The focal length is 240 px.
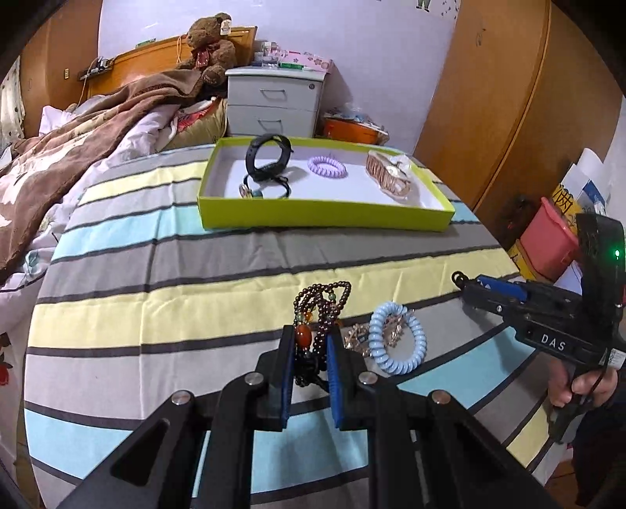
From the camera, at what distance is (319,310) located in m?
0.123

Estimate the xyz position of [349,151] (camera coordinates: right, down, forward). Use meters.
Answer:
(0.058, -0.172, 0.317)

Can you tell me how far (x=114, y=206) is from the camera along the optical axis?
0.209 meters

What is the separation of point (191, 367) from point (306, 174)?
250mm

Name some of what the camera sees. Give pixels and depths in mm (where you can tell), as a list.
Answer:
- striped bedspread (176, 313): 150 mm
- green tray (325, 215): 216 mm
- brown bead bracelet (319, 313)

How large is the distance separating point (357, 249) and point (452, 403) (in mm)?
170

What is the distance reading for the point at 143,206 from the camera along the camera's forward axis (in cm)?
21.4

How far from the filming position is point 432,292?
0.656 ft

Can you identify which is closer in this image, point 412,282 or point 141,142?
point 412,282

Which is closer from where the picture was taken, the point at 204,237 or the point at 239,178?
the point at 204,237

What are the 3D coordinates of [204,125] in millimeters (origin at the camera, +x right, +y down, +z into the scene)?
(-409, -563, 750)

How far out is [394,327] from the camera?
0.171 metres

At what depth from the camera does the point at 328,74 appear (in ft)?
3.123

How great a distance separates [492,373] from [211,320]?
0.237 meters

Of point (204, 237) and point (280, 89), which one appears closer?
point (204, 237)

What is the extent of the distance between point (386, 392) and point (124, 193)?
332 millimetres

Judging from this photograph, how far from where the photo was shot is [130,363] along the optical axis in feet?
0.391

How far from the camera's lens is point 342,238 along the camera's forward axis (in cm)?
22.4
